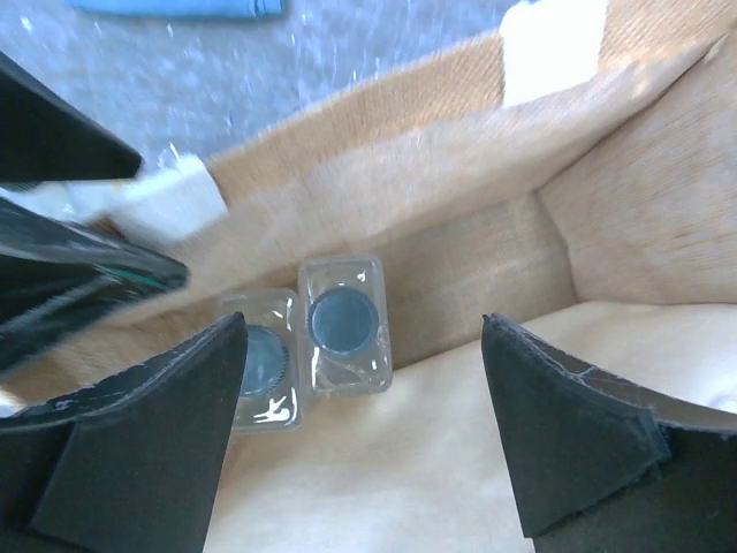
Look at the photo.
**The surface at [47, 127] and the surface at [365, 264]: distance?
a) 15cm b) 9cm**
a

**Could you estimate how far the surface at [365, 264] is from the camera?
a) 35cm b) 16cm c) 11cm d) 24cm**
d

**How do the surface at [541, 134] and the surface at [115, 292] compare, which is closer to the camera?
a) the surface at [541, 134] b) the surface at [115, 292]**
b

**The surface at [13, 149] is how far from the camera?
a) 31cm b) 17cm**
b

